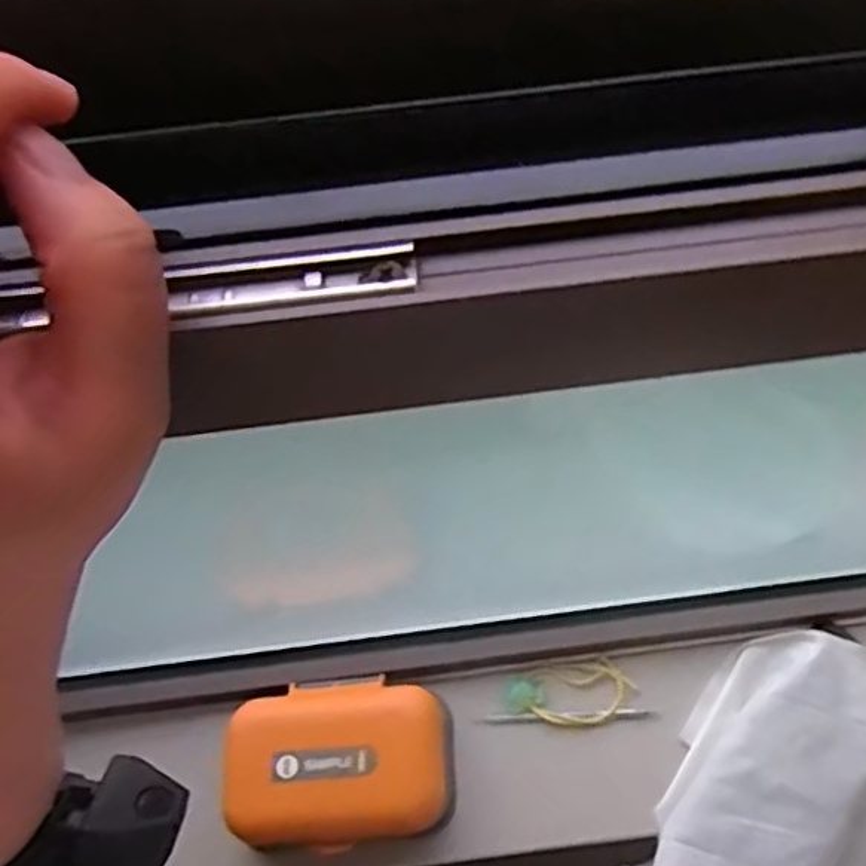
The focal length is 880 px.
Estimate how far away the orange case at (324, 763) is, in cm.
50.2
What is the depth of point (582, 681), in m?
0.535
